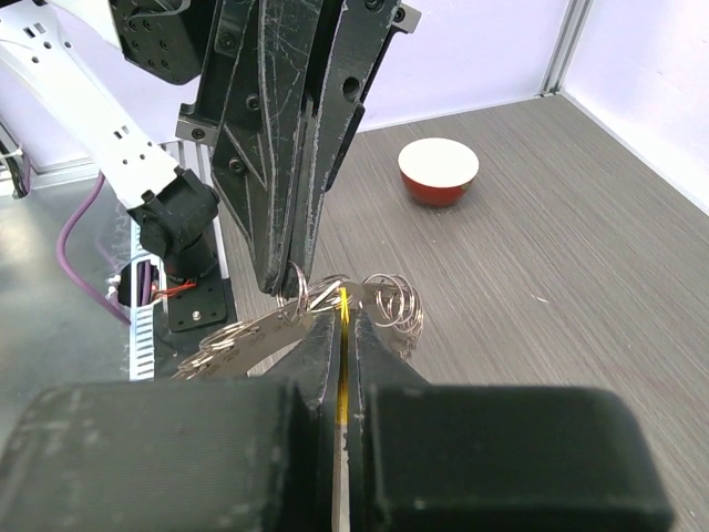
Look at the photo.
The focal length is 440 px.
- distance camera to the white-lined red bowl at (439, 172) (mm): 653
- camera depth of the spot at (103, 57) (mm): 624
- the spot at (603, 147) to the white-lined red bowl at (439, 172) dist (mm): 329
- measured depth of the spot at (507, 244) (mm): 609
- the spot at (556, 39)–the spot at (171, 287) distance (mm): 839
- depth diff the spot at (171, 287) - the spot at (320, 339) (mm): 447
